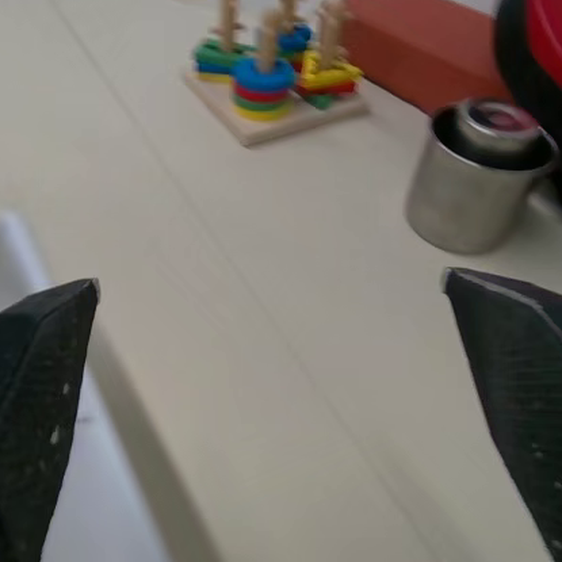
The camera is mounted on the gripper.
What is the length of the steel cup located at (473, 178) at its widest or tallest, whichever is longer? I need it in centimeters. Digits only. 10.2
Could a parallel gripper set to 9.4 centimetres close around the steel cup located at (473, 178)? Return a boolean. true
